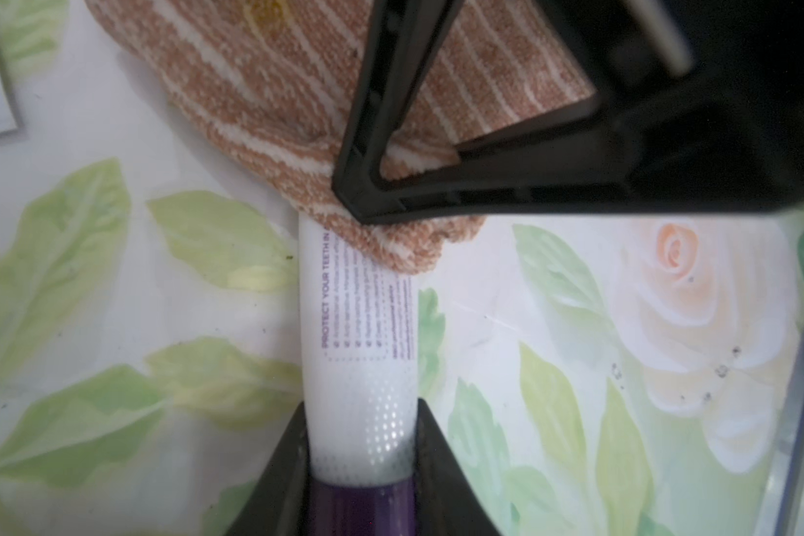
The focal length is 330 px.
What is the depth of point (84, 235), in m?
0.091
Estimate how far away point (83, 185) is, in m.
0.093
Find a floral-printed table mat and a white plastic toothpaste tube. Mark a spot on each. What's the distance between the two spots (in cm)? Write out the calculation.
Floral-printed table mat: at (59, 281), depth ≈ 8.7 cm
White plastic toothpaste tube: at (357, 348), depth ≈ 8.3 cm
Gap across the image ≈ 8.1 cm
Depth gap = 8.7 − 8.3 = 0.4 cm
Total distance = √(gap across the image² + depth gap²) = √(8.1² + 0.4²) = 8.1 cm
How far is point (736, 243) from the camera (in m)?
0.169
